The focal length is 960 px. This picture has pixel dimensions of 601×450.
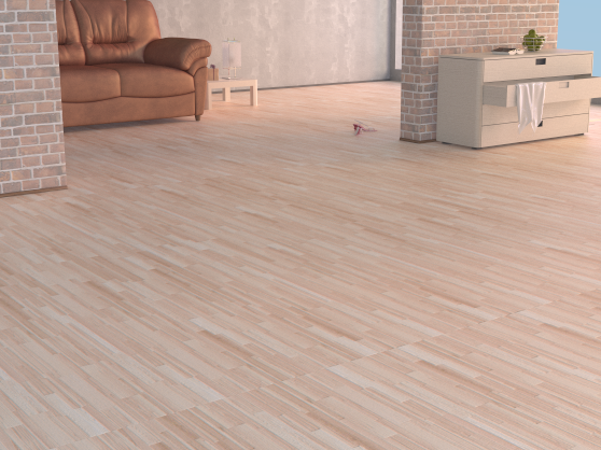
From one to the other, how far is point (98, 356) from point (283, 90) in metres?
7.43

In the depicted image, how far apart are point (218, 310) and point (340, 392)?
0.78m

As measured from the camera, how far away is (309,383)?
2.63 meters

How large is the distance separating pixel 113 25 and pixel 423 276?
5.13 m

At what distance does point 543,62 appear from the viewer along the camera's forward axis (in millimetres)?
6589

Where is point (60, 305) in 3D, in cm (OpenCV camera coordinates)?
(-82, 27, 330)

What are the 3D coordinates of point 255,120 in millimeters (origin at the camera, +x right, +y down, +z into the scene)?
(-366, -862, 7839)

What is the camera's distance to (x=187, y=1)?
30.9ft

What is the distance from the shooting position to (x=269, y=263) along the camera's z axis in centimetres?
377

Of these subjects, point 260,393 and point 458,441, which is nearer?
point 458,441

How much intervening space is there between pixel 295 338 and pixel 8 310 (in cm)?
101

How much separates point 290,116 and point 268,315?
5003 mm

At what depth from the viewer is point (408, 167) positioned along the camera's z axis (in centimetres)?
576

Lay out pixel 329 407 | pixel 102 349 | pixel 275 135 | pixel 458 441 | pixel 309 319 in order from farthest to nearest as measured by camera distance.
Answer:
pixel 275 135 → pixel 309 319 → pixel 102 349 → pixel 329 407 → pixel 458 441

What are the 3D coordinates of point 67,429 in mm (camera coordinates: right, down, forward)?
(-573, 502, 2375)

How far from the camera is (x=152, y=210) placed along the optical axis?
4.68 metres

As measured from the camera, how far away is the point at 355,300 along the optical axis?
331 centimetres

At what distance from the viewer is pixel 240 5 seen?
978cm

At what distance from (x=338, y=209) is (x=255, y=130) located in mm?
2704

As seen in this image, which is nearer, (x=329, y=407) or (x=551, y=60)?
(x=329, y=407)

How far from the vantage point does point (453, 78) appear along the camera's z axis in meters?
6.41

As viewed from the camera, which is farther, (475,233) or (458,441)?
(475,233)

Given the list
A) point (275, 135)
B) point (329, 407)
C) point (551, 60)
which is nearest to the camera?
point (329, 407)
